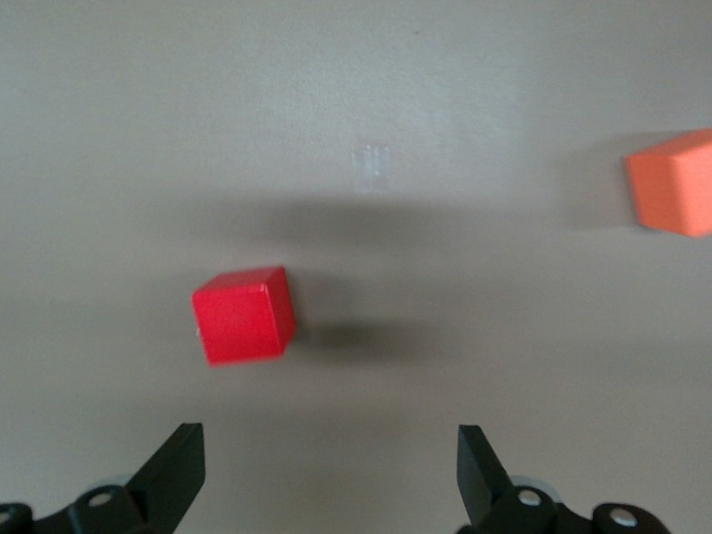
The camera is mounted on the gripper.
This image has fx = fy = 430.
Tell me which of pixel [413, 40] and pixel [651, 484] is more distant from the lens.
Pixel [651, 484] is the more distant one.
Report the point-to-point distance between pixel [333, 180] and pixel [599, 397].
Just about 25.7cm.
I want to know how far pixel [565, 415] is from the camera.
I'd say 33.1cm.
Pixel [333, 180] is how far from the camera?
28.6cm from the camera.
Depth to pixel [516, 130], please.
Roughly 27.6cm.
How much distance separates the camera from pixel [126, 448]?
Close to 34.5cm.
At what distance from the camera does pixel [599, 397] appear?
I'd say 32.7cm.
